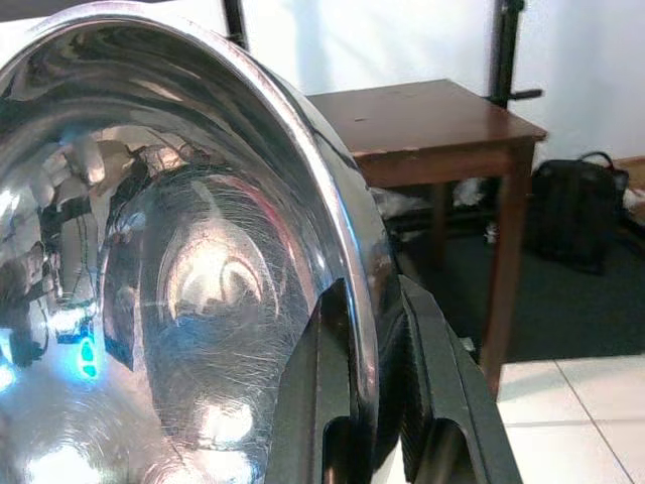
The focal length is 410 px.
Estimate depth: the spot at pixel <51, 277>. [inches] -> 6.4 in
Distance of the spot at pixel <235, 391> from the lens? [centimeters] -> 13.3 cm
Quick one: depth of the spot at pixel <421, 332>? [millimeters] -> 78 mm
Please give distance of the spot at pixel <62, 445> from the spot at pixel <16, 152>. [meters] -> 0.111 m
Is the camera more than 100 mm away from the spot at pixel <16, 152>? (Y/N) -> Y
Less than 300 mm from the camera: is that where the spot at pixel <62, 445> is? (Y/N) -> Y
